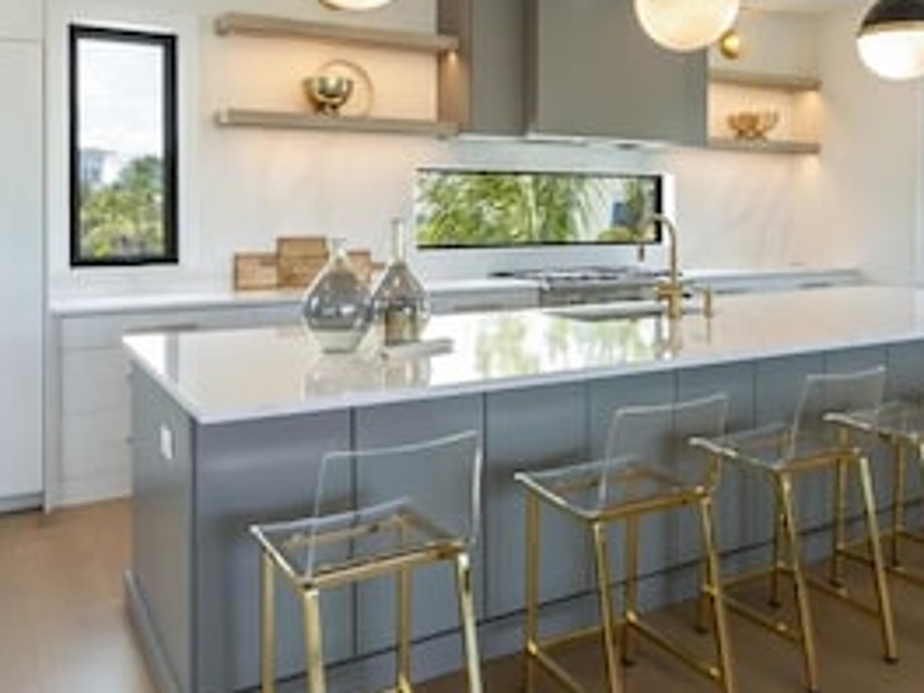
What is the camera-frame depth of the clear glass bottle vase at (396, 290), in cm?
271.6
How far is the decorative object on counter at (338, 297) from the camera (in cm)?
259.0
